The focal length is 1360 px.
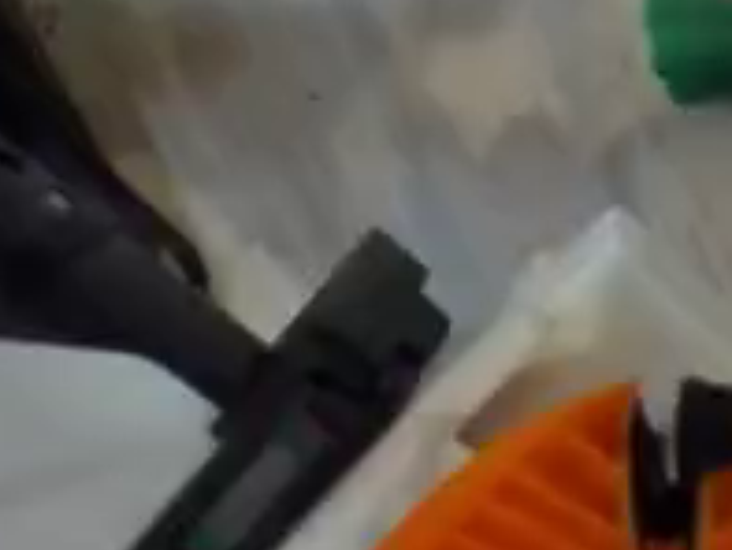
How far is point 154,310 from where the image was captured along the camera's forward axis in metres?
0.228

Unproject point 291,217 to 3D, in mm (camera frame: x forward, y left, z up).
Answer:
(406, 20, 16)

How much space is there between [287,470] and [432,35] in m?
0.201

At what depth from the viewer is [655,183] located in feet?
1.232

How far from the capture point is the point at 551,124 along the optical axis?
0.379 metres

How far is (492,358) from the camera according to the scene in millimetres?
191

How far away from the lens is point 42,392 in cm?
19.5

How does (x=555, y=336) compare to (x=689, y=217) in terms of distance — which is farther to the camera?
(x=689, y=217)

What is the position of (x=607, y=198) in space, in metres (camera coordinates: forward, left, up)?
(0.380, -0.067, 0.022)

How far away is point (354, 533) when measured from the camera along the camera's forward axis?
0.654ft

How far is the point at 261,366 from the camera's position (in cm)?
22.1

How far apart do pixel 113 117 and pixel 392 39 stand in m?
0.083

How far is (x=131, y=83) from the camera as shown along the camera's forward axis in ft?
1.335

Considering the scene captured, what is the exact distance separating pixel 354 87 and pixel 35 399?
0.212 m

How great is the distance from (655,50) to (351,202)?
102mm

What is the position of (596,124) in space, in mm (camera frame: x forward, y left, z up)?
(376, -63, 42)

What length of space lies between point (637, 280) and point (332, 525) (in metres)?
0.057

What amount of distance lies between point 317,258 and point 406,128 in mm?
48

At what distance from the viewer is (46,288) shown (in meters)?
0.227
